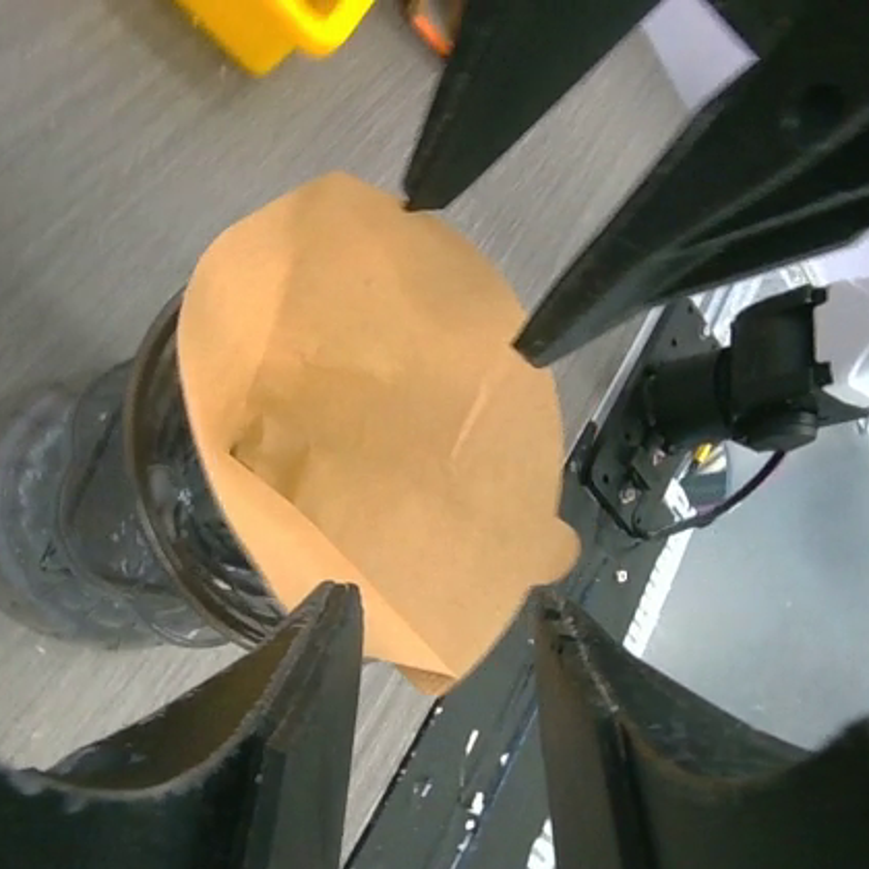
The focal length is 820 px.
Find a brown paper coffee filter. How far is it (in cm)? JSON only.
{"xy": [381, 439], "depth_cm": 22.1}
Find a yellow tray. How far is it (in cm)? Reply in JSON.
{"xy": [257, 32], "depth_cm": 36.9}
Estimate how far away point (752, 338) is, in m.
0.491
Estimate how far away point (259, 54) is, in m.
0.383
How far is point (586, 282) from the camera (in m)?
0.159
